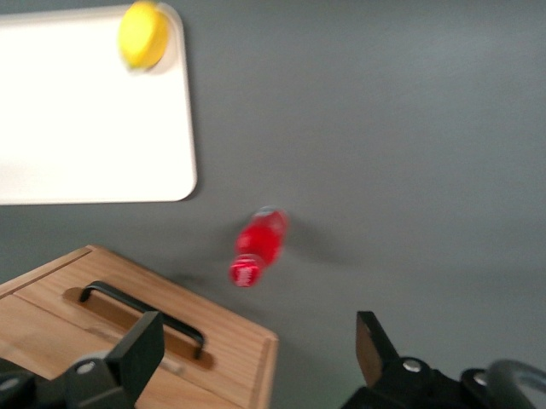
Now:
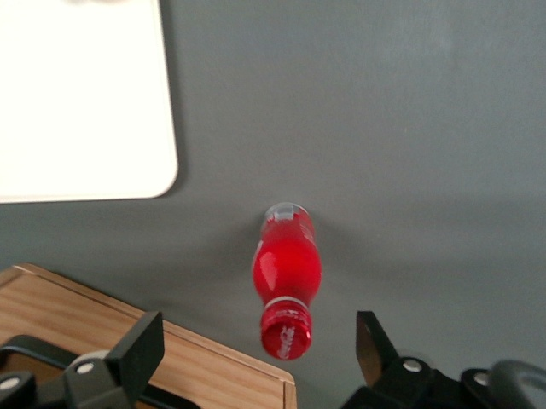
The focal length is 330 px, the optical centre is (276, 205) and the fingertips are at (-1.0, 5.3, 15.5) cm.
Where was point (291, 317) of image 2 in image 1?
[247, 262]
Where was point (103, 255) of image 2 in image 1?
[144, 240]
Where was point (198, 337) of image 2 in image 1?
[207, 301]
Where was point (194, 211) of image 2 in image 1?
[205, 211]
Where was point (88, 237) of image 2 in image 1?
[134, 227]
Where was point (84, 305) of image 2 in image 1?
[131, 273]
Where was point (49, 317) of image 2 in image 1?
[110, 277]
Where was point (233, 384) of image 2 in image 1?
[229, 332]
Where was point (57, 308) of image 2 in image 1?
[115, 273]
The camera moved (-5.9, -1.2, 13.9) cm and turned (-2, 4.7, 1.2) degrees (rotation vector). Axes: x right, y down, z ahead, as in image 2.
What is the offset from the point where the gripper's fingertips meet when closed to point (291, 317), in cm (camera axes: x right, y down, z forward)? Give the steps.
In image 1: (247, 262)
Lens distortion: small
Without the rotation = (247, 262) rotated by (2, -4.7, -1.2) degrees = (221, 252)
Disparity in x = 221 - 291 = -70 px
Pixels from centre = 221 - 276 = -55 px
Depth = (focal length * move right - pixels from centre * move ahead) / disparity = (330 * (-5.9) - (-55) * 13.9) / (-70) = (-1947 - (-764.5)) / (-70) = -1182.5 / (-70) = 16.9 cm
Right of the camera = (x - centre x) * depth / focal length = (291 - 276) * 16.9 / 330 = 0.8 cm
Down from the camera = (y - centre y) * depth / focal length = (317 - 205) * 16.9 / 330 = 5.7 cm
Offset = (right, down, depth) - fingertips = (0.8, 5.7, 16.9) - (-1.0, 5.3, 15.5) = (1.8, 0.4, 1.4) cm
Between the fingers? maybe
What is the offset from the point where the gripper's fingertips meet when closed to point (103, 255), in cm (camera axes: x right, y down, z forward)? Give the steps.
In image 1: (144, 240)
Lens distortion: small
Without the rotation = (144, 240) rotated by (2, -4.7, -1.2) degrees = (113, 233)
Disparity in y = 233 - 255 = -22 px
Pixels from centre = 233 - 205 = 28 px
Depth = (focal length * move down - pixels from centre * move ahead) / disparity = (330 * (-1.2) - 28 * 13.9) / (-22) = (-396 - 389.2) / (-22) = -785.2 / (-22) = 35.7 cm
Right of the camera ≈ -18.9 cm
Down from the camera ≈ 5.5 cm
Offset = (right, down, depth) - fingertips = (-18.9, 5.5, 35.7) - (-1.0, 5.3, 15.5) = (-17.9, 0.2, 20.2) cm
Between the fingers? no
